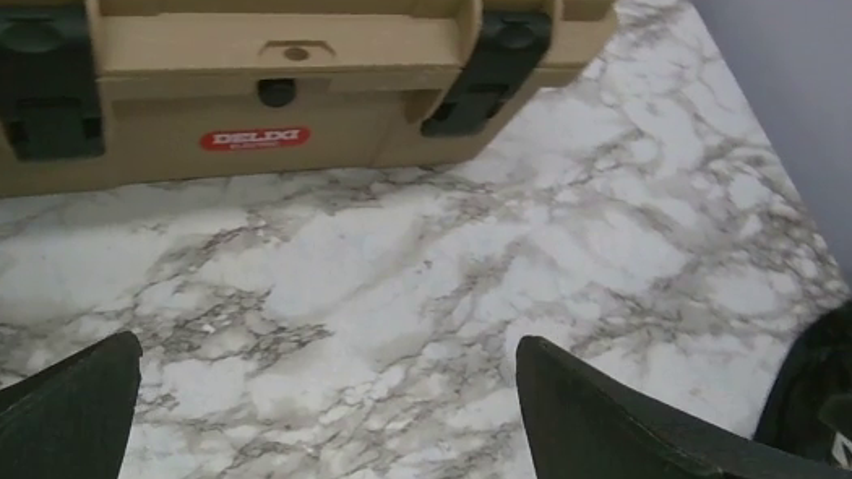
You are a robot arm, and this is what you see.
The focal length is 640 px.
**If this picture were projected onto a screen, which side would the toolbox at 75,30 be on for the audience in front: left or right?
A: right
B: left**
B

**The toolbox at 75,30 lands on which side, left or right, if the image is flipped side-to-side?
A: left
B: right**
B

